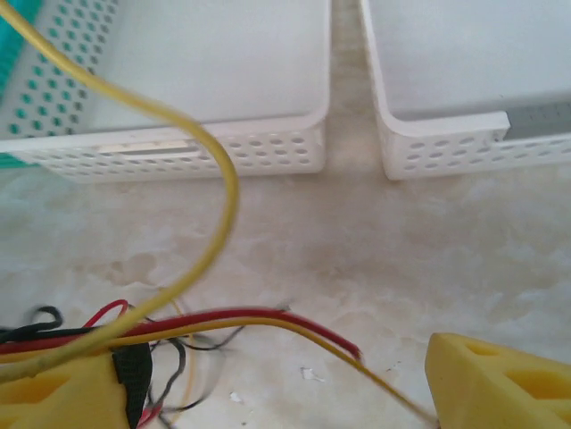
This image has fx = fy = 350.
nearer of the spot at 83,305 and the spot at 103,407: The spot at 103,407.
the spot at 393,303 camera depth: 9.4 in.
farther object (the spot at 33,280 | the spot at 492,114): The spot at 33,280.
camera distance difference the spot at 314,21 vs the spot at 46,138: 4.0 in.
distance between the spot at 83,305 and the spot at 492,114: 12.4 in.
